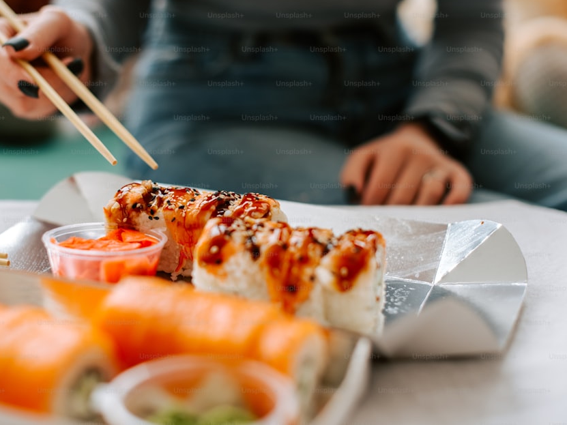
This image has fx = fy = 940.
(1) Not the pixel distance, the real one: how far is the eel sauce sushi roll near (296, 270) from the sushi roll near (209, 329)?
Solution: The distance is about 2.6 in.
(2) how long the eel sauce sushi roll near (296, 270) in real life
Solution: Roughly 3.5 in.
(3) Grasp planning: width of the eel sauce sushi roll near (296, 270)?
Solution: Just about 1.6 in.
